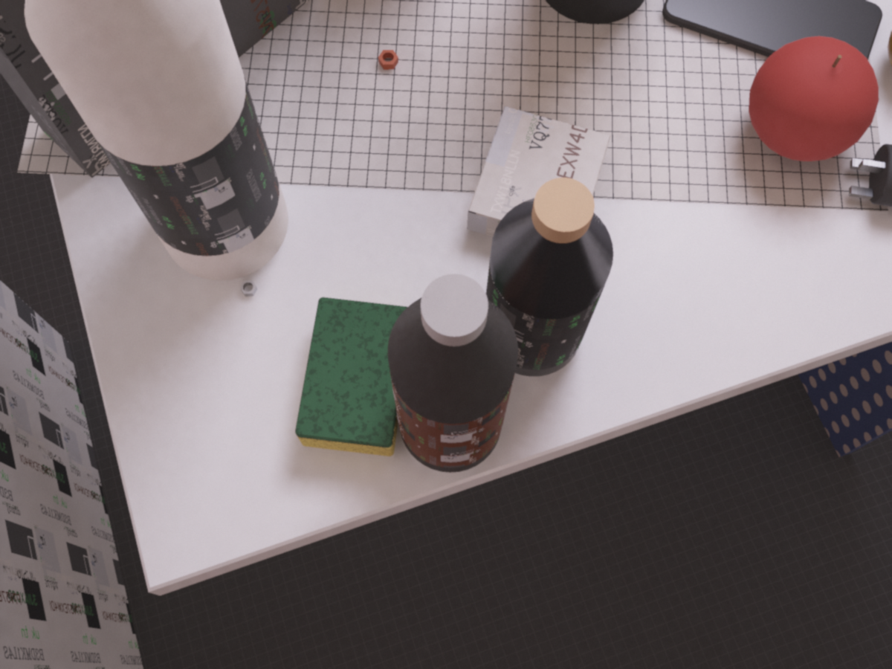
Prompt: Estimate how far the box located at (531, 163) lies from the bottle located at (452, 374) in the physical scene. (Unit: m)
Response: 0.246

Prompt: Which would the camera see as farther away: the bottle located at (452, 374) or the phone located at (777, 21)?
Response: phone

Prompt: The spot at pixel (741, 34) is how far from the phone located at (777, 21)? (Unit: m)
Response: 0.031

